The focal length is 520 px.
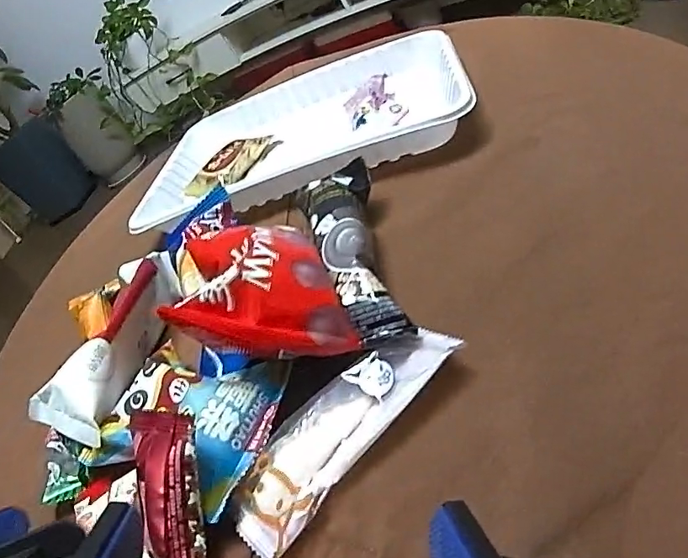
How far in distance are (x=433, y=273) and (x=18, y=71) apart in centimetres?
270.0

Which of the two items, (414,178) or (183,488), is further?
(414,178)

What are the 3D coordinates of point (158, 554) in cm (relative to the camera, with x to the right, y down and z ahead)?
(-7.0, 10.4, 16.7)

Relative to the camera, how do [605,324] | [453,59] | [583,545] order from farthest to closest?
[453,59]
[605,324]
[583,545]

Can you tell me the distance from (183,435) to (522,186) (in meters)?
0.217

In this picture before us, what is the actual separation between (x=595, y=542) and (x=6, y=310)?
2558mm

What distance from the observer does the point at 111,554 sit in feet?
0.241

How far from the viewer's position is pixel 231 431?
19.3 centimetres

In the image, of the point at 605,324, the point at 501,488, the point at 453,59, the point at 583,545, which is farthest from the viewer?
the point at 453,59

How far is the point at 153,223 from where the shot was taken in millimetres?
378

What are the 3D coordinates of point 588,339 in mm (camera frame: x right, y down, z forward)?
(97, 20, 187)

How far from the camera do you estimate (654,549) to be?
0.393 ft

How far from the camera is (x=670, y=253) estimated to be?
0.655 feet

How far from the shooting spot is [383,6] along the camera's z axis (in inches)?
74.89

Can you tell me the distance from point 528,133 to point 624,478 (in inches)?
9.21

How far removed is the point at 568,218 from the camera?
0.242 m

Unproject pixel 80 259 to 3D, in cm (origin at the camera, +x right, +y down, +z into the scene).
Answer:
(-27.3, -2.9, 49.0)

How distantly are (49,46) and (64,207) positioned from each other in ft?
2.848

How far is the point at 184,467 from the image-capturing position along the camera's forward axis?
0.559ft

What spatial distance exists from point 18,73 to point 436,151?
258.2 centimetres

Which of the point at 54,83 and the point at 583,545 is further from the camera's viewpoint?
the point at 54,83

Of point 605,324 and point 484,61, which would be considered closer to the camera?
point 605,324

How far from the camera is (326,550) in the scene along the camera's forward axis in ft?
0.538
